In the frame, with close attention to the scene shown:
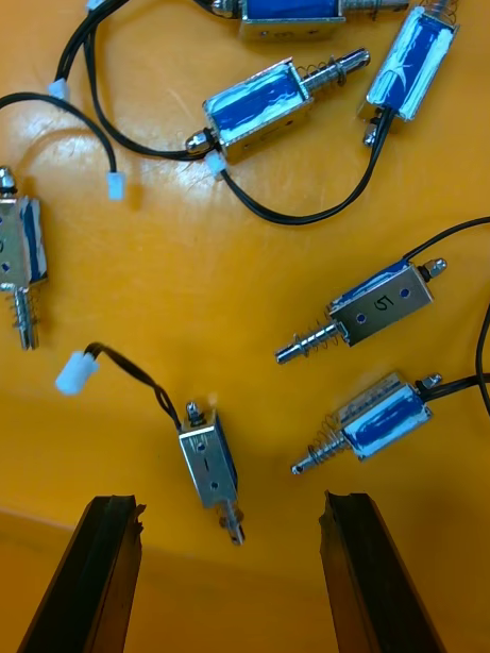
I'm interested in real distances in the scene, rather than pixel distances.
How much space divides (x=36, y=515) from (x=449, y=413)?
165 mm

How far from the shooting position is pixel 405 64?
11.9cm

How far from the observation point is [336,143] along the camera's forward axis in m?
0.136

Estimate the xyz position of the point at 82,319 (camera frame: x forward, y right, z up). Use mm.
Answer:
(151, -59, 3)

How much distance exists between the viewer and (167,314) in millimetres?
150

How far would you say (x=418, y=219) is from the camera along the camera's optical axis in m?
0.140

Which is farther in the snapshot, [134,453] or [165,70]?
[134,453]

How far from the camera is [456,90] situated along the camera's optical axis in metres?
0.131

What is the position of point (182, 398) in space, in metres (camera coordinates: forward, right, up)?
(0.157, -0.023, -0.027)

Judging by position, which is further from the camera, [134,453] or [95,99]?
[134,453]

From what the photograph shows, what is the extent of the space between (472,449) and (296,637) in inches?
3.69

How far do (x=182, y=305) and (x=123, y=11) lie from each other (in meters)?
0.097

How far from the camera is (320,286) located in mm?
146

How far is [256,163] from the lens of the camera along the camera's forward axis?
13.7 cm

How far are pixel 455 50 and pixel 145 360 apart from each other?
0.145 metres

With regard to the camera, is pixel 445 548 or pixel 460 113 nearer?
pixel 460 113

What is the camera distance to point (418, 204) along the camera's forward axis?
13.9cm

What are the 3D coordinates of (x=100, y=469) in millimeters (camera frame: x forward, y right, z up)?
(163, -57, -56)

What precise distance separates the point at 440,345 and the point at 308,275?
53mm

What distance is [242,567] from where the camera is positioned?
6.73 inches

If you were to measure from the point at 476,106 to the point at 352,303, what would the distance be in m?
0.076
